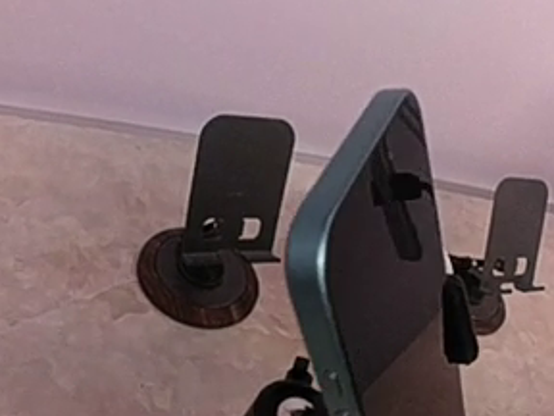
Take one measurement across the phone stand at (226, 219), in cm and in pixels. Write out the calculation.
Real size ≈ 15.5 cm
Opposite edges: (177, 320), (276, 120)
Apparent size = √((276 - 177)² + (320 - 120)²) = 223 px
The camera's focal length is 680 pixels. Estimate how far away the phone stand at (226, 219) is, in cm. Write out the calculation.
Distance = focal length × real size / apparent size = 680 × 15.5 / 223 = 47.3 cm
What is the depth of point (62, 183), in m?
0.506
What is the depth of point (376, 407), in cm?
14.6
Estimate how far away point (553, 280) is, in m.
0.722
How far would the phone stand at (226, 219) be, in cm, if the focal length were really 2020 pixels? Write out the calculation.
Distance = focal length × real size / apparent size = 2020 × 15.5 / 223 = 140.4 cm
